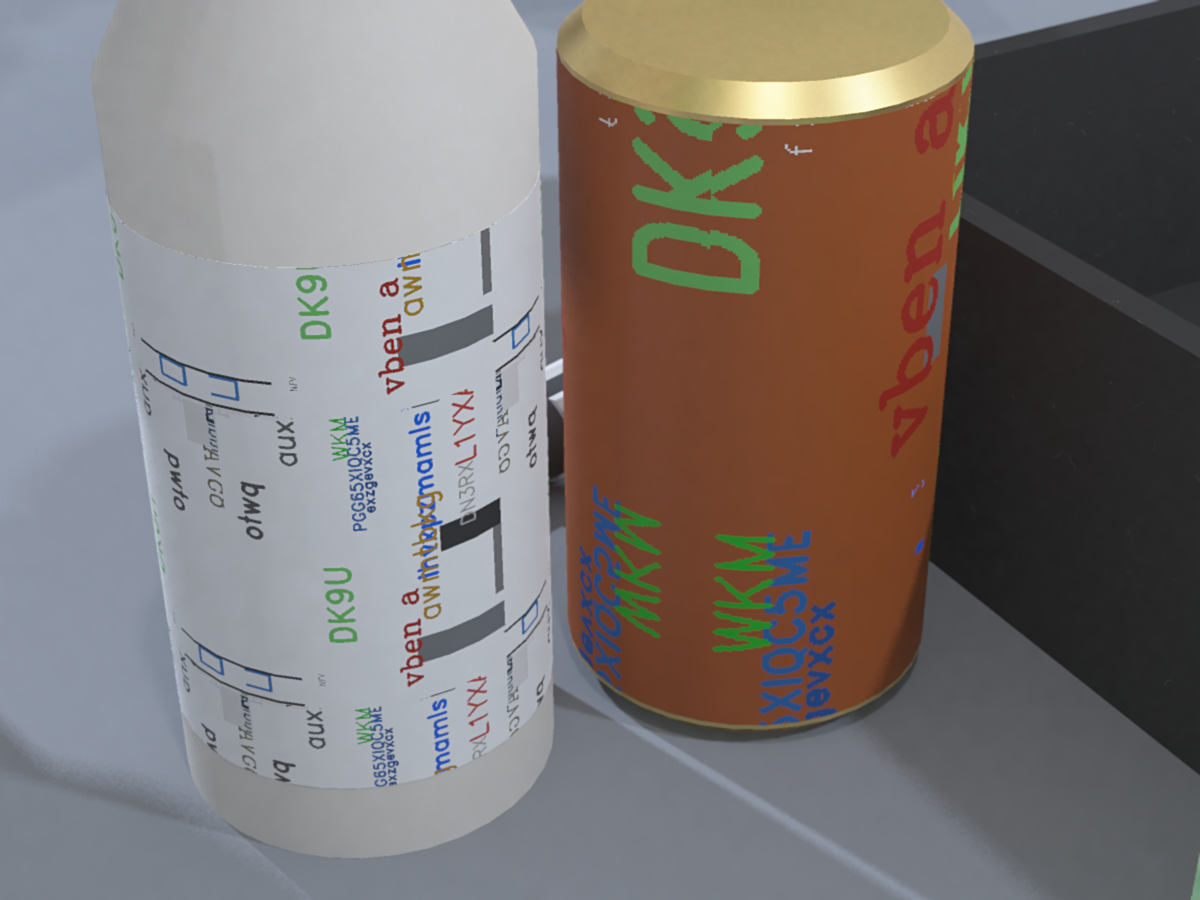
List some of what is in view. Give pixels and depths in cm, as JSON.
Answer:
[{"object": "can", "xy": [755, 344], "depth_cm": 32.9}]

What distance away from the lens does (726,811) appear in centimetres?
35.8

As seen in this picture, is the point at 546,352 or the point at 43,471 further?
the point at 546,352

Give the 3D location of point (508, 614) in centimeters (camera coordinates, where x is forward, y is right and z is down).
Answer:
(33.9, -1.5, 2.6)

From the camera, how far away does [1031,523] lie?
387 millimetres

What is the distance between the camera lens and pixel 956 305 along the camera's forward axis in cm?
38.9

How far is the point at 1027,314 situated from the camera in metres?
0.371

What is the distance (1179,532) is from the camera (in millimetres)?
352

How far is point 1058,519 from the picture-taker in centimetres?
37.9

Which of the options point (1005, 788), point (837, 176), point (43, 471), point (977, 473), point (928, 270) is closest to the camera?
point (837, 176)

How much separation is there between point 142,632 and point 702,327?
0.447 feet

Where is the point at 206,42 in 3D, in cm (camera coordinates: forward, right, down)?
(28.3, -5.2, -5.4)

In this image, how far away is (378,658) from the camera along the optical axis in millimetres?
328

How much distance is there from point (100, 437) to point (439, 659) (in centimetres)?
15.9

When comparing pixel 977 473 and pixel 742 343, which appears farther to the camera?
pixel 977 473

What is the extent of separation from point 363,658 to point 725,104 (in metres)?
0.101

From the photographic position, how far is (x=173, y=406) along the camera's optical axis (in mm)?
313

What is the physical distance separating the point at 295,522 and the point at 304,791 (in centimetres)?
5.3
